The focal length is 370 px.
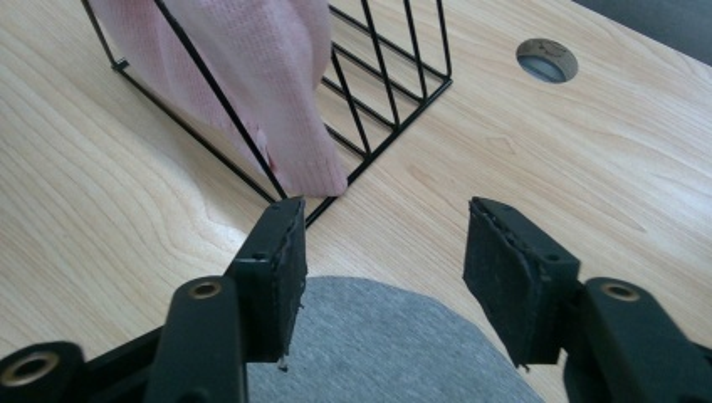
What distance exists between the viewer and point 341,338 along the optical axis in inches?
7.37

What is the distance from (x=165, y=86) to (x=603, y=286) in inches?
8.14

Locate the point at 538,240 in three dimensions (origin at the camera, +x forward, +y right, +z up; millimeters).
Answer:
(79, 39, -9)

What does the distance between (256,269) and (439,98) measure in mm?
230

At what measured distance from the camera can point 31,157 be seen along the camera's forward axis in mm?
230

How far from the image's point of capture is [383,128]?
25.2 centimetres

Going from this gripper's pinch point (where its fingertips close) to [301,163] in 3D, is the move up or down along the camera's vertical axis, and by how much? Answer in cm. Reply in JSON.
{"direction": "up", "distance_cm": 2.6}

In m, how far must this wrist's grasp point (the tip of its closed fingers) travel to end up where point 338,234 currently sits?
0.106

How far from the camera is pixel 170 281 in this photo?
200 millimetres

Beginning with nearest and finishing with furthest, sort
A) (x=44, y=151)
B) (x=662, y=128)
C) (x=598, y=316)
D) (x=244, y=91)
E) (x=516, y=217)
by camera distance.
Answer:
(x=598, y=316) → (x=516, y=217) → (x=244, y=91) → (x=44, y=151) → (x=662, y=128)

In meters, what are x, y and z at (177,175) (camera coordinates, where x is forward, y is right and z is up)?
(0.229, -0.112, 0.016)

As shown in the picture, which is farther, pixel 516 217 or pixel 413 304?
pixel 413 304

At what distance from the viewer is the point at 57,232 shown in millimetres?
209

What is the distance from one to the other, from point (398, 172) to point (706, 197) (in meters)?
0.205

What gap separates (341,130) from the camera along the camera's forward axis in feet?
0.819

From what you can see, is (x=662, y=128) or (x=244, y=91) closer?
(x=244, y=91)

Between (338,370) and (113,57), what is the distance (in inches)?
10.49

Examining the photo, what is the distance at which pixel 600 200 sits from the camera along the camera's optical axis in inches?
9.24

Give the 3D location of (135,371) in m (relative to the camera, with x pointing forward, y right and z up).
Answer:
(0.062, -0.038, -0.029)

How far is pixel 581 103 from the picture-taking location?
0.890 ft

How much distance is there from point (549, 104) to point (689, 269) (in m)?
0.136

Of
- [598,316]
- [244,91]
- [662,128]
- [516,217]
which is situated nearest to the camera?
[598,316]

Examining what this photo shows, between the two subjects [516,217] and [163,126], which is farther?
[163,126]

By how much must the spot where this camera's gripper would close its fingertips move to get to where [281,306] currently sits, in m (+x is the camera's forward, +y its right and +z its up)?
(-0.040, -0.023, -0.014)

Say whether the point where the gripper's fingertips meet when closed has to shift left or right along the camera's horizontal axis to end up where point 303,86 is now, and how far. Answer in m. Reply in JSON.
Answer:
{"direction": "left", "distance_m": 0.031}

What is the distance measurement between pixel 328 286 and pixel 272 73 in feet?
0.366

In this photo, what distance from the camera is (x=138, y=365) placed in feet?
0.203
